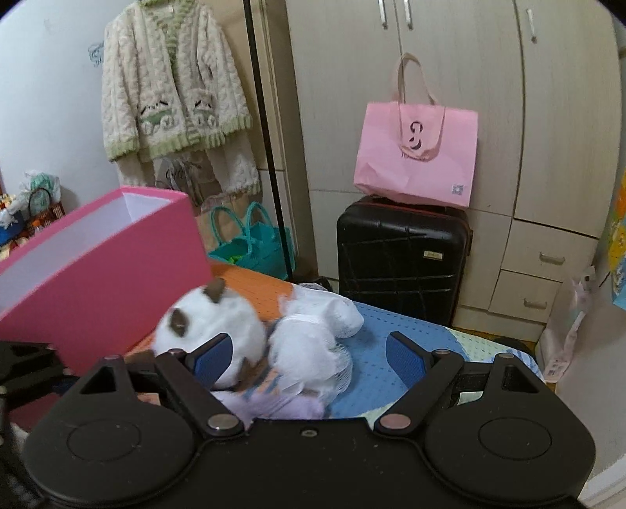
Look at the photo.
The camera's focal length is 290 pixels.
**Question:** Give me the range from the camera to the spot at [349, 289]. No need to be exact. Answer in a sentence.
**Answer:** I'd estimate 88 centimetres.

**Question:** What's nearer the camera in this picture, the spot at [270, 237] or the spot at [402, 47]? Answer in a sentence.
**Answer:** The spot at [402, 47] is nearer the lens.

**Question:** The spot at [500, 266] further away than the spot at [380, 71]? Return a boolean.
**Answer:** True

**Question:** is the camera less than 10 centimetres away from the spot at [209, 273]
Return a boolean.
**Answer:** False

